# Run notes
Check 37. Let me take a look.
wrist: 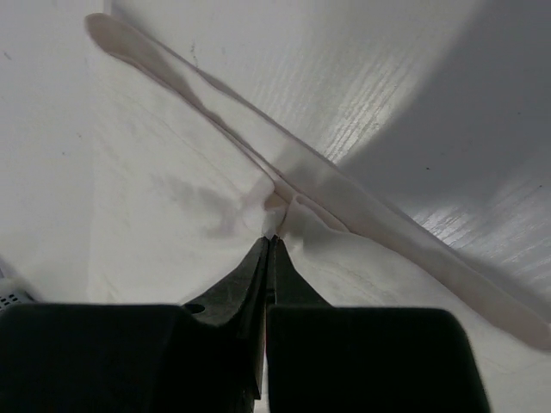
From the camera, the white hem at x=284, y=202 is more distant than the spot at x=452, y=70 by 59 mm.
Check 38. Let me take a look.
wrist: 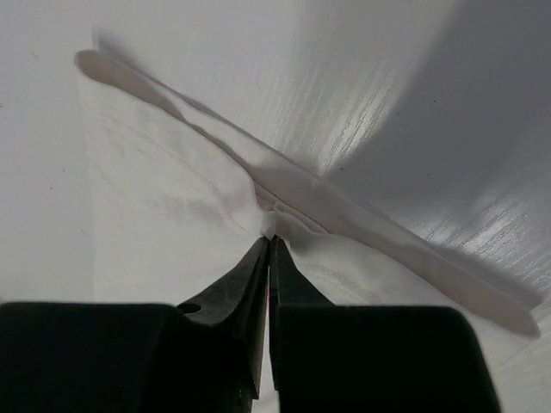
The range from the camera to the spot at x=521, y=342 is 129 mm.
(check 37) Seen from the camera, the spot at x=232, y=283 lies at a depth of 93 mm.
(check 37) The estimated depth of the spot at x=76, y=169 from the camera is 270 mm.
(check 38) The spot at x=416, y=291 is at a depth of 139 mm.
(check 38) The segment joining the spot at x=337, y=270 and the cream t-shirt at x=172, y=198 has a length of 107 mm.
